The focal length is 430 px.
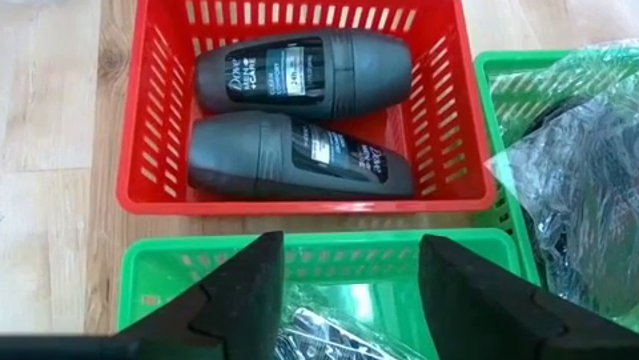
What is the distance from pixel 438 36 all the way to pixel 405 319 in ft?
0.469

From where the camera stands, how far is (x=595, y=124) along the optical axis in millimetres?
167

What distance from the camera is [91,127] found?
0.227 m

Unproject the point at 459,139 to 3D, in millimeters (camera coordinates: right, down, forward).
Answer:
(65, -19, 202)

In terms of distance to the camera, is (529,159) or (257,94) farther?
(257,94)

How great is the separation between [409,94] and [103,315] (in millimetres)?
183

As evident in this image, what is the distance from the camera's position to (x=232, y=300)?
69mm

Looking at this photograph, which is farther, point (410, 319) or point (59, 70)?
point (59, 70)

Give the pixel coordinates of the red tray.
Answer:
(157, 132)

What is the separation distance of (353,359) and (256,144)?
0.106 meters

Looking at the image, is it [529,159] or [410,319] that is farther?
[410,319]

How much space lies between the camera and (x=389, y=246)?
0.172 metres

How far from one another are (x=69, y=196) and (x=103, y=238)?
0.028m

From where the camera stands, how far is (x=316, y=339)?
0.654 ft

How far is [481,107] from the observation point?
0.194 m

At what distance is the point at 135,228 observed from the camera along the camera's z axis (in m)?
0.214

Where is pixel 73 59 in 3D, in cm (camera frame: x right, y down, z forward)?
(-13.8, -6.8, 23.7)

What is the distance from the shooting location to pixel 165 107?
203 millimetres
